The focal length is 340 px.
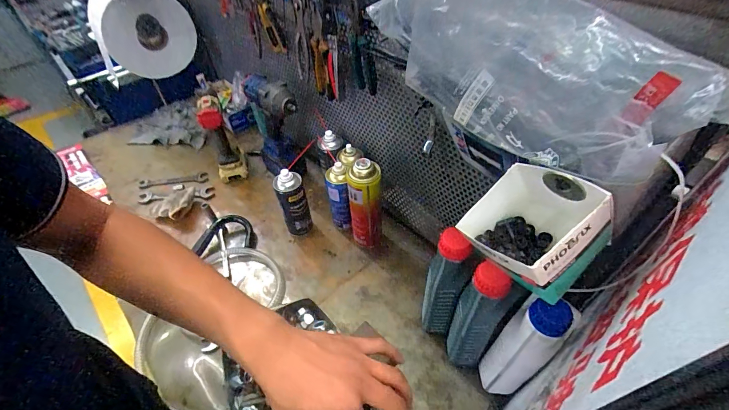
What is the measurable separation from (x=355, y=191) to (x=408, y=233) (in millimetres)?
218

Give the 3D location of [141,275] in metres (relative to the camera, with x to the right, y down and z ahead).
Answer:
(-0.230, 0.072, 0.349)

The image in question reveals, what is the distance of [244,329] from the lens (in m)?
0.33

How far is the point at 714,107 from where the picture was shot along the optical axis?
0.909 ft

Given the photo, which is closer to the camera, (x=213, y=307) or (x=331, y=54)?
(x=213, y=307)

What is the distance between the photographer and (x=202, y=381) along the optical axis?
2.030ft

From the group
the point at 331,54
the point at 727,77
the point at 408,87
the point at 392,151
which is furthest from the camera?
the point at 392,151

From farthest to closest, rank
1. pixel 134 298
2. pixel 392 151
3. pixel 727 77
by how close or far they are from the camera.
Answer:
pixel 392 151 → pixel 134 298 → pixel 727 77

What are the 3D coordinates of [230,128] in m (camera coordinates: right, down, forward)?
(-0.446, -0.256, 1.134)

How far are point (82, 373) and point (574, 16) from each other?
2.179 feet

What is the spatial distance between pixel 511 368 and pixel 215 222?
70.4cm

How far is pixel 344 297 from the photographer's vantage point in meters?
0.74

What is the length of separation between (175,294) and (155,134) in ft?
3.22

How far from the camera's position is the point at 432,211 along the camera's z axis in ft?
2.49

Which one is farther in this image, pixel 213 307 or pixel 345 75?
pixel 345 75

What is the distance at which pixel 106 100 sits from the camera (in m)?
1.22

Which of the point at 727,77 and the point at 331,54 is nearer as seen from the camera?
the point at 727,77

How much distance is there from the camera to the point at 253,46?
2.913 feet

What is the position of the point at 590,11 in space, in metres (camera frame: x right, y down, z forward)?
(0.238, -0.204, 0.358)

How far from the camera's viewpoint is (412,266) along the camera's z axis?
2.499 ft

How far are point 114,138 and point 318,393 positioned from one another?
1.19m

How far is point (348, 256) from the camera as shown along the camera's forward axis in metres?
0.80

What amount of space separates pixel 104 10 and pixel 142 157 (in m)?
0.40
